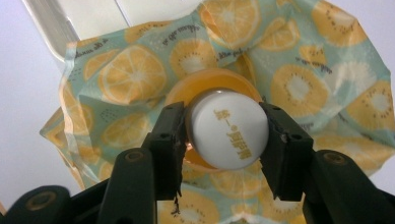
(1) Could you check if the point at <299, 132> is closer to the camera than 4 cm?
Options: No | Yes
Solution: No
(2) Distance of the white round cap near <229, 136> from the lens?
Options: 9.0 cm | 18.9 cm | 4.2 cm | 2.0 cm
Solution: 9.0 cm
(3) Between the white round cap near <229, 136> and the point at <324, 188>, how far is it?
Options: 1.1 cm | 2.0 cm | 3.8 cm
Solution: 3.8 cm
(4) Which has the larger depth value, the point at <386, 42> or the point at <389, 72>?
Options: the point at <389, 72> | the point at <386, 42>
Solution: the point at <386, 42>
(5) Straight-line distance, the point at <386, 42> to the point at <389, 72>?
Options: 7.9 cm | 19.8 cm | 12.5 cm | 5.0 cm
Solution: 12.5 cm
(6) Less than 30 cm between the lens and the point at <164, 30>?
Options: No | Yes
Solution: Yes
